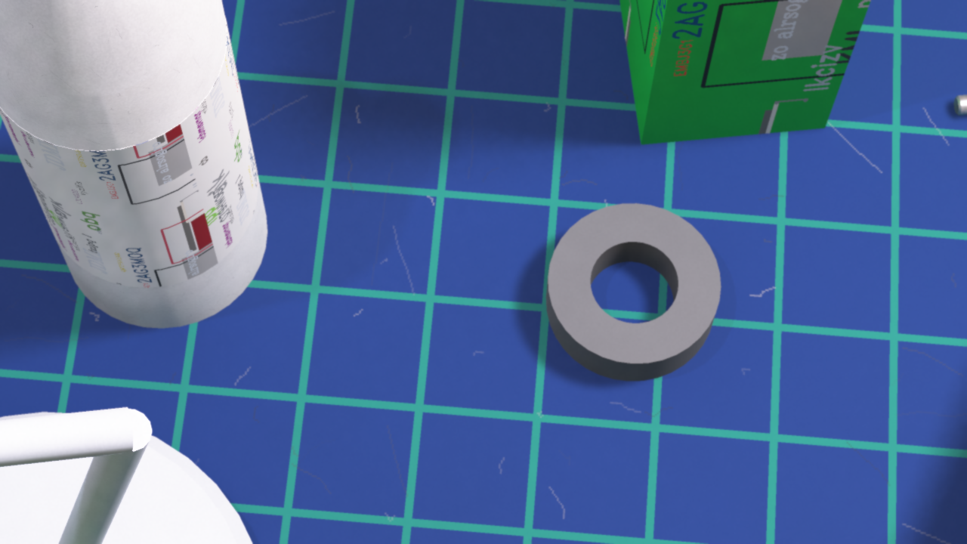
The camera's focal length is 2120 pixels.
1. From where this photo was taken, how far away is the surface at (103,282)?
Somewhere near 0.746 meters.
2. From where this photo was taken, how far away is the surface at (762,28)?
Somewhere near 0.732 meters.
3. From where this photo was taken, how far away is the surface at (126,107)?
Somewhere near 0.618 meters.
